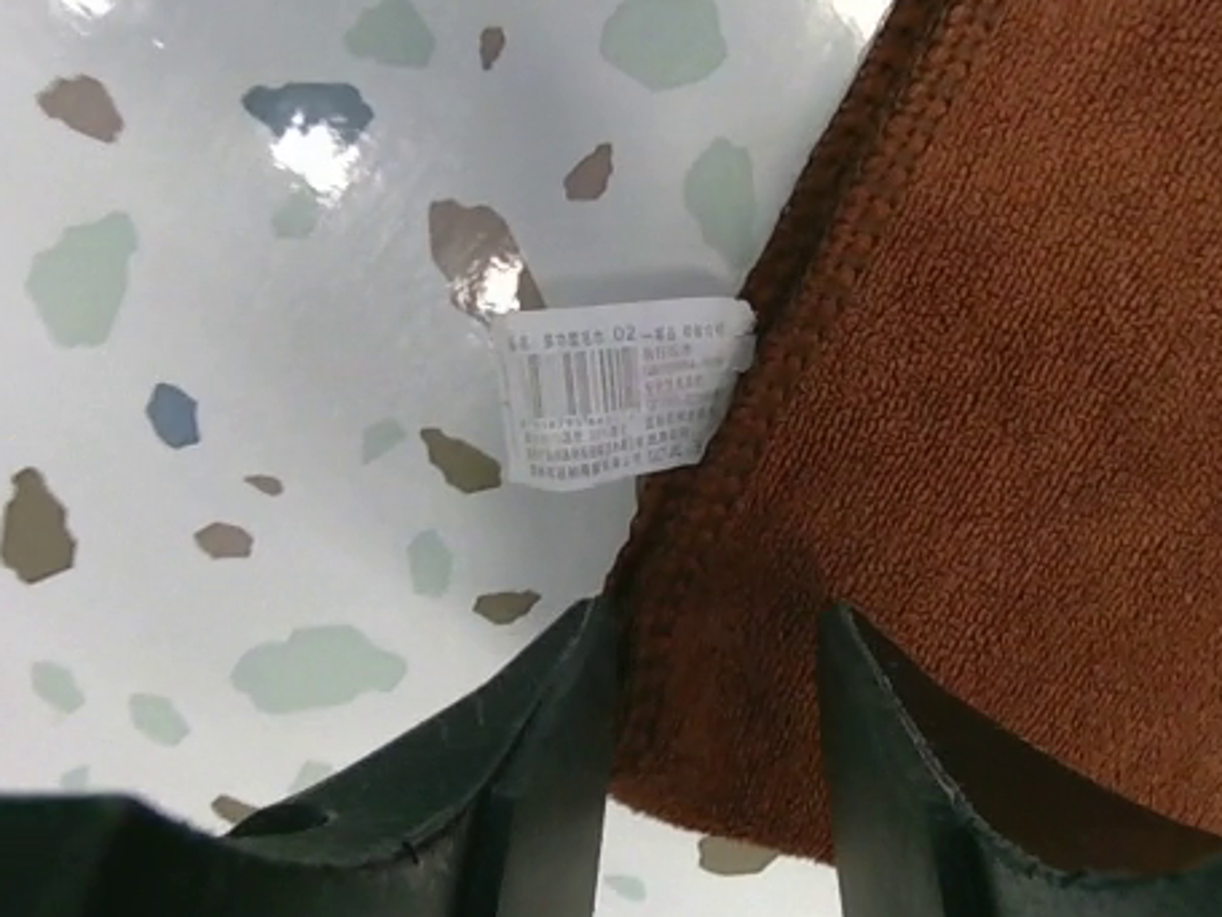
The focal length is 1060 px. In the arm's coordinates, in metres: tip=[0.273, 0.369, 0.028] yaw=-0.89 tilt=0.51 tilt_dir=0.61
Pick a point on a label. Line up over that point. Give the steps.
Label: at (623, 387)
Going straight down, the gripper lands at: (712, 613)
Offset right in the picture ≈ -0.011 m
Offset up in the picture ≈ 0.034 m
Picture right, in the arm's axes = (cos(yaw), sin(yaw)) = (cos(-0.89), sin(-0.89)) = (0.629, -0.777)
Picture up, in the arm's axes = (-sin(yaw), cos(yaw)) = (0.777, 0.629)
Move = offset right * picture right + offset up * picture up = -0.011 * (0.629, -0.777) + 0.034 * (0.777, 0.629) = (0.019, 0.030) m
Target = tip + move = (0.273, 0.369) + (0.019, 0.030) = (0.292, 0.399) m
Distance to move = sqrt(0.019^2 + 0.030^2) = 0.036 m
Already lined up (within 0.02 m)? 0.036 >= 0.02, so no
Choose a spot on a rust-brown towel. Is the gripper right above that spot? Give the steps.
Rust-brown towel: at (1150, 390)
Going straight down, the gripper lands at: (712, 613)
Offset right in the picture ≈ 0.060 m
Offset up in the picture ≈ 0.033 m
Picture right, in the arm's axes = (cos(yaw), sin(yaw)) = (cos(-0.89), sin(-0.89)) = (0.629, -0.777)
Picture up, in the arm's axes = (-sin(yaw), cos(yaw)) = (0.777, 0.629)
Move = offset right * picture right + offset up * picture up = 0.060 * (0.629, -0.777) + 0.033 * (0.777, 0.629) = (0.063, -0.026) m
Target = tip + move = (0.273, 0.369) + (0.063, -0.026) = (0.336, 0.343) m
Distance to move = sqrt(0.063^2 + (-0.026)^2) = 0.068 m
Lined up (within 0.02 m)? 0.068 >= 0.02, so no
